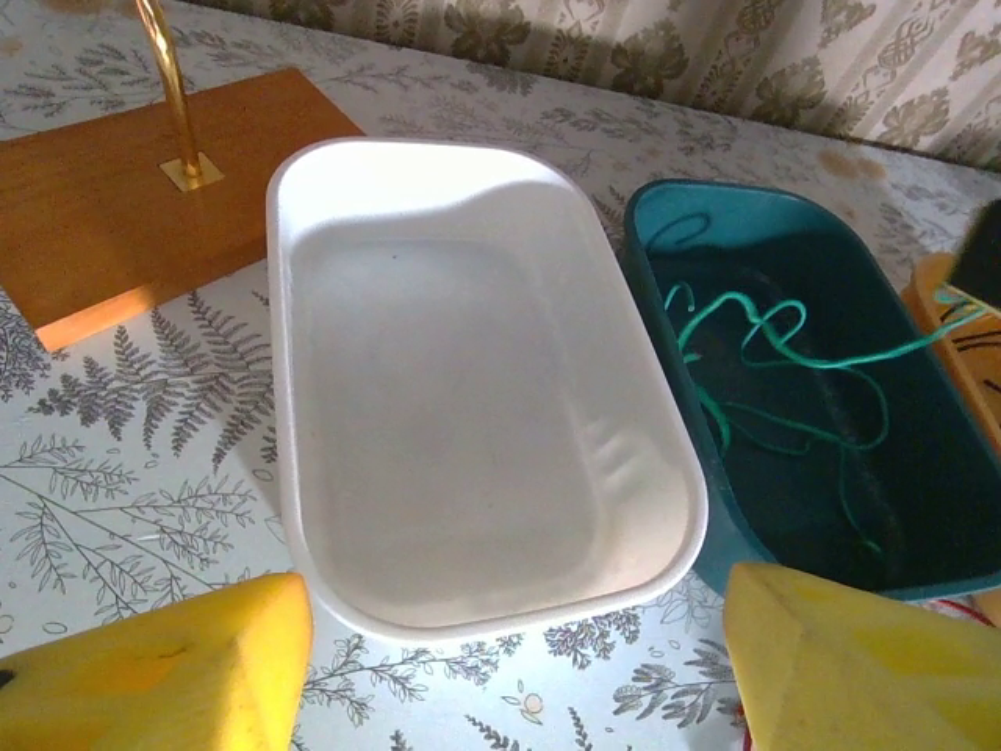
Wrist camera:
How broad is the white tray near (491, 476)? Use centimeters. approximately 16.2 cm
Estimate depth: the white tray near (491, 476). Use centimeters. approximately 29.5 cm
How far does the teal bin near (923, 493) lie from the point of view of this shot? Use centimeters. approximately 32.3 cm
